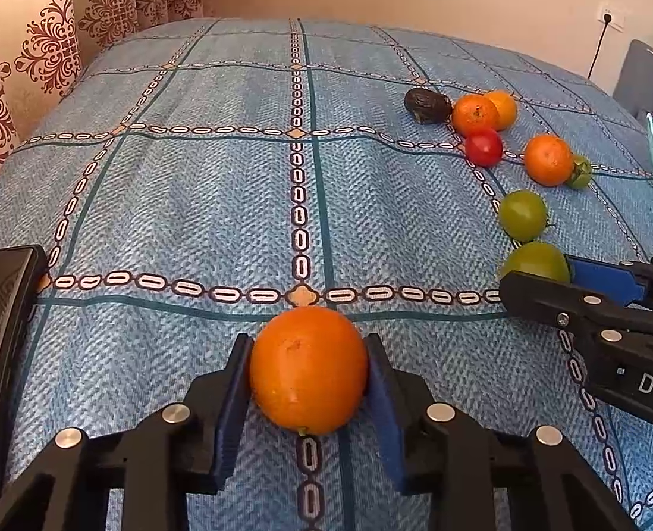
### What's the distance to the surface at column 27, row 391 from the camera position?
about 0.100 metres

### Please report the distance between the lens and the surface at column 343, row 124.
about 0.238 metres

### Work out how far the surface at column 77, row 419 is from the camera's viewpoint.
about 0.097 metres

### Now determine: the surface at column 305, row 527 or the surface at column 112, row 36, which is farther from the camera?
the surface at column 112, row 36

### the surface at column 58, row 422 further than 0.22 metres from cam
no

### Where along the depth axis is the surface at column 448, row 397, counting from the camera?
about 0.128 metres

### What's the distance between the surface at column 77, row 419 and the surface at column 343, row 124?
about 0.228 metres

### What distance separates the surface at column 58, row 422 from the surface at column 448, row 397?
about 0.144 metres

